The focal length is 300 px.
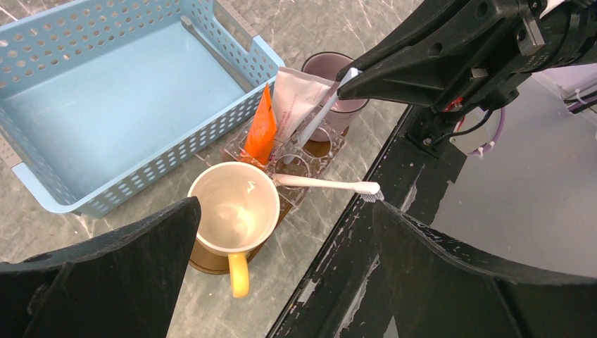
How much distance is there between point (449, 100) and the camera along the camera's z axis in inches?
9.10

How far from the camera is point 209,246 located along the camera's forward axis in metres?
0.248

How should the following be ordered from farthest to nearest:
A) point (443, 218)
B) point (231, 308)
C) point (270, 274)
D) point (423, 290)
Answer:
1. point (443, 218)
2. point (270, 274)
3. point (231, 308)
4. point (423, 290)

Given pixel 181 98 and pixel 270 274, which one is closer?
pixel 270 274

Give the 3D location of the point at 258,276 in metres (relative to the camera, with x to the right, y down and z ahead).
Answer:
(-0.049, 0.129, 0.371)

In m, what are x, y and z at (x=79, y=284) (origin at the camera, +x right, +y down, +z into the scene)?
(-0.050, 0.026, 0.069)

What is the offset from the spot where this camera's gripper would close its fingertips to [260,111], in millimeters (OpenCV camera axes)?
(-27, -70, 119)

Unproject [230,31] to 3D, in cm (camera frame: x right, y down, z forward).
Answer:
(-10.8, -22.5, 48.7)

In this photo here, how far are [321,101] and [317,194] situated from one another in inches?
6.99

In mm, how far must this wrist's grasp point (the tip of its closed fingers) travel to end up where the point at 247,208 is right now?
204

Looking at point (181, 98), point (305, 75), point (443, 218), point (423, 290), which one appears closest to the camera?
point (423, 290)

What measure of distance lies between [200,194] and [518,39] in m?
0.262

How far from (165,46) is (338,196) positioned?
337 mm

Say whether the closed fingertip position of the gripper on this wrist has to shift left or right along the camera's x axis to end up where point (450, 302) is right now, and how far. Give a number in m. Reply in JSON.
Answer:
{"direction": "right", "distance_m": 0.044}

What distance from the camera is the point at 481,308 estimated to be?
2.44 inches

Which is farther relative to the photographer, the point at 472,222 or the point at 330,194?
the point at 472,222

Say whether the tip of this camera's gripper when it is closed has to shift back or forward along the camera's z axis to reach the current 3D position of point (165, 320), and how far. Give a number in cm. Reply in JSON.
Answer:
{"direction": "back", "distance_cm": 3.5}

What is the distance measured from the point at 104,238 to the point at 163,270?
0.026 meters

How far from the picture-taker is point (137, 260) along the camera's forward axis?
0.305ft

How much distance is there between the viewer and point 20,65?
34.8 cm

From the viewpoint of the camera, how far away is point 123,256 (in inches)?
3.37

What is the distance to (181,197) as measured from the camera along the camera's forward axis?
1.244 ft

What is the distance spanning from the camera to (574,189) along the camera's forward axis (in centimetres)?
56.7

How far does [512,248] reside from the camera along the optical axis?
483 mm

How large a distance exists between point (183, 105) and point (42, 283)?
15.51 inches

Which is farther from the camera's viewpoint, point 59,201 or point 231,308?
point 231,308

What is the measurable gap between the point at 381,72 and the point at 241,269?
19.1 centimetres
